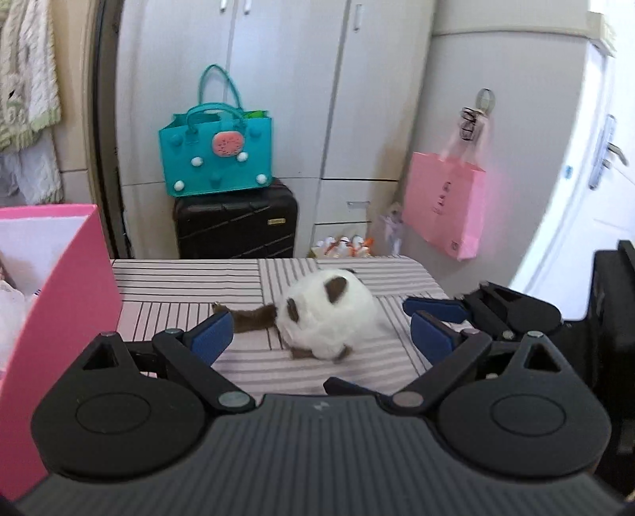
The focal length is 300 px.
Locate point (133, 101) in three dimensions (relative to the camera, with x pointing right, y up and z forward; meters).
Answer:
(-0.556, 0.430, 0.683)

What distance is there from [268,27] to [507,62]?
0.71m

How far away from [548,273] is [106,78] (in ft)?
5.35

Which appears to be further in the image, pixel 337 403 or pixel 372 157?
pixel 372 157

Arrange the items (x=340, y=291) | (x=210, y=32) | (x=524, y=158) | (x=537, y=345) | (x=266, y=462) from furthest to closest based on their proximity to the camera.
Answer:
1. (x=210, y=32)
2. (x=524, y=158)
3. (x=340, y=291)
4. (x=537, y=345)
5. (x=266, y=462)

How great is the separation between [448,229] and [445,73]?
1.899 feet

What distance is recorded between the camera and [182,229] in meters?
0.74

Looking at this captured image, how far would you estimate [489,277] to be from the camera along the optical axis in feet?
2.45

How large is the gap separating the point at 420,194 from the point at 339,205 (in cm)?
33.5

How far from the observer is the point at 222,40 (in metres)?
0.68

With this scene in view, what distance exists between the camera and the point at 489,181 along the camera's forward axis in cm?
72.8

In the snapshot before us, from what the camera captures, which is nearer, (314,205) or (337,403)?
(337,403)

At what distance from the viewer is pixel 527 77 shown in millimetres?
543

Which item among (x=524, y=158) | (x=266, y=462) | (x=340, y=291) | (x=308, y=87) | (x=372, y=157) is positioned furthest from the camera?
(x=372, y=157)

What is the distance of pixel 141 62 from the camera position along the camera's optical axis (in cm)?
62.7

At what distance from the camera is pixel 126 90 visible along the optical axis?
0.65 m

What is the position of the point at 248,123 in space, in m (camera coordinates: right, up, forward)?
(-0.180, 0.309, 0.692)

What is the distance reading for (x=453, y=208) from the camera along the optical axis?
79.0 cm

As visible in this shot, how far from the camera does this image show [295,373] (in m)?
0.23

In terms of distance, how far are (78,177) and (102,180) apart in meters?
0.42

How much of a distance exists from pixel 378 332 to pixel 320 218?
89.4 cm

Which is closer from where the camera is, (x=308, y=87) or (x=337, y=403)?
(x=337, y=403)

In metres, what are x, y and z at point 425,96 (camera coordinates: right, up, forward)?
(0.406, 0.570, 0.983)
